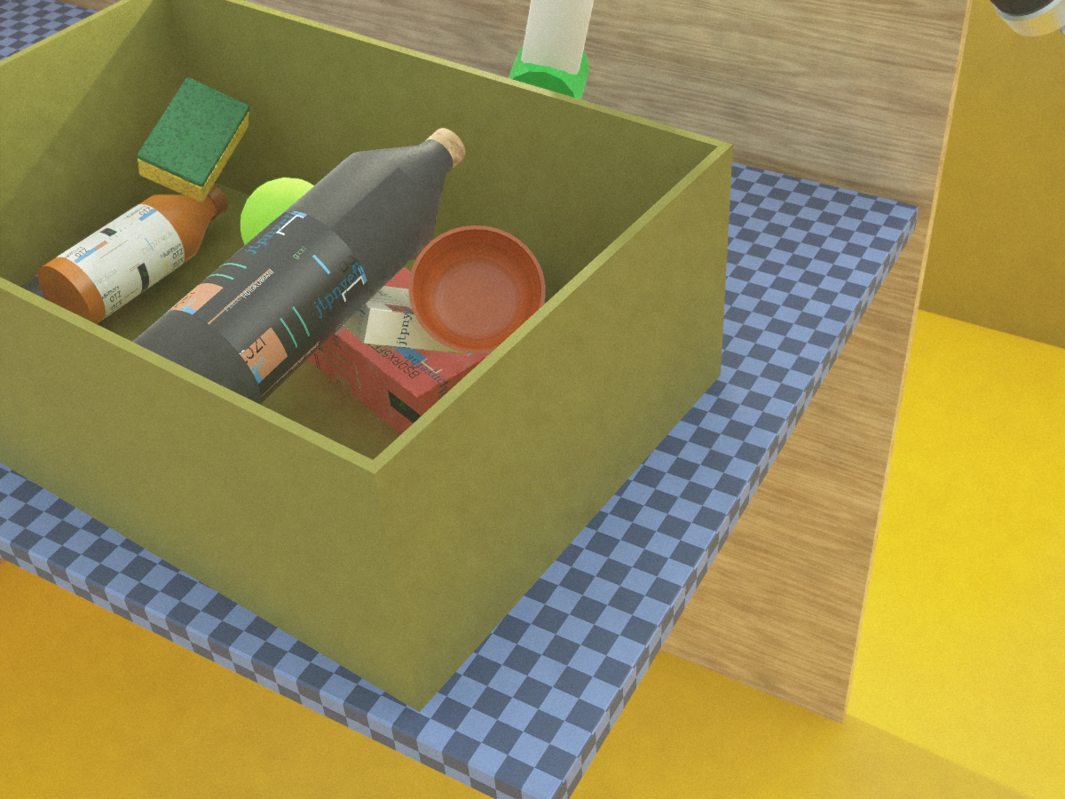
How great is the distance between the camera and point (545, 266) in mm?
1135

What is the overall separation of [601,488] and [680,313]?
0.143 metres

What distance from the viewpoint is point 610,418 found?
94.3 centimetres

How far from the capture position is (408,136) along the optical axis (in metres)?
1.143

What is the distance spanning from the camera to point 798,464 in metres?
1.575

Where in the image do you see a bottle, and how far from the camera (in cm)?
(129,254), 111.6 cm

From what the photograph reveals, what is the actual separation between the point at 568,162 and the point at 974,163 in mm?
1454

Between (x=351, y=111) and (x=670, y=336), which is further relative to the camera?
(x=351, y=111)

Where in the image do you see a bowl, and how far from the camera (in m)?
(475, 288), 0.980 m

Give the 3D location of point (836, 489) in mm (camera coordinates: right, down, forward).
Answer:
(364, 108, 1568)

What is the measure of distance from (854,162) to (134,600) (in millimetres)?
788

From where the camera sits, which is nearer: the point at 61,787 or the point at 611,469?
the point at 611,469

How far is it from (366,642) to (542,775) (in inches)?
5.54

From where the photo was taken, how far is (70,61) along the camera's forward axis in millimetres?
1165

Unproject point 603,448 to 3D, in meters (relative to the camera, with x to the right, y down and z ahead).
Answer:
(0.051, 0.036, 0.952)

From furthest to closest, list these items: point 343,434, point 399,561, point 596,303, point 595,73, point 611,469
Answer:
point 595,73, point 343,434, point 611,469, point 596,303, point 399,561

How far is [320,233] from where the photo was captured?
91.1cm

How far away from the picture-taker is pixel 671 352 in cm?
99.3

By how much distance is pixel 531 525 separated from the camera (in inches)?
35.36
